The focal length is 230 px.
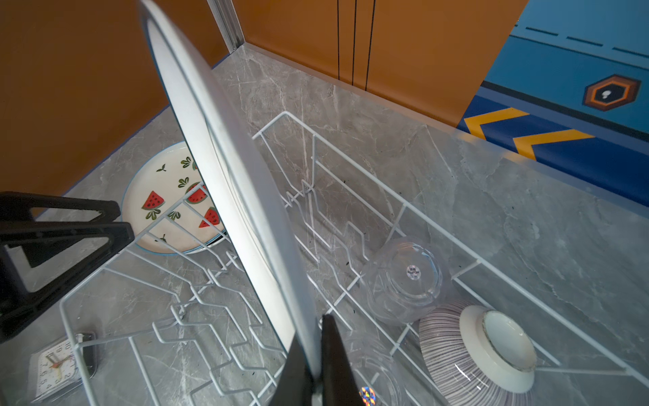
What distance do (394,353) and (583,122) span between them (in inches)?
15.77

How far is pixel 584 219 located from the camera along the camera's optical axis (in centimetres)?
32.9

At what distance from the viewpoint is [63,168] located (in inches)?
18.84

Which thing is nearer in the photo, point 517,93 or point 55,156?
point 517,93

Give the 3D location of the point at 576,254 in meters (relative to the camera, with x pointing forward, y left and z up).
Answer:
(0.310, -0.355, -0.074)

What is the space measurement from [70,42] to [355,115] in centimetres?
53.7

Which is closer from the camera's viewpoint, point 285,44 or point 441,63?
point 441,63

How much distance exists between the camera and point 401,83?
1.491ft

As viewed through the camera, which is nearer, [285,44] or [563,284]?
[563,284]

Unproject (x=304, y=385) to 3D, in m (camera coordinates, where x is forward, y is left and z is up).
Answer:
(0.061, 0.003, -0.048)

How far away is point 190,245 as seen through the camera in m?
0.337

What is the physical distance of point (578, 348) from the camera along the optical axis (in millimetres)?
267

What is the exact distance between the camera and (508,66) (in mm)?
330

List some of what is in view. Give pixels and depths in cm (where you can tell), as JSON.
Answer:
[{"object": "dish rack", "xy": [210, 316], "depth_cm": 32.5}, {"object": "upturned ribbed bowl", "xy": [474, 351], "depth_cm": 21.2}, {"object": "white plate", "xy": [225, 158]}, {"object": "watermelon-patterned plate", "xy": [168, 196], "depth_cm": 37.9}, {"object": "small square clock", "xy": [56, 365], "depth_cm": 29.5}]

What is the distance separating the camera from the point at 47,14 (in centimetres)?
37.7

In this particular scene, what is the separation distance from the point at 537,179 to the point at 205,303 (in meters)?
0.543

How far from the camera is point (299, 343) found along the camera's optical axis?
74 millimetres

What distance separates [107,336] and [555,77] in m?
0.712
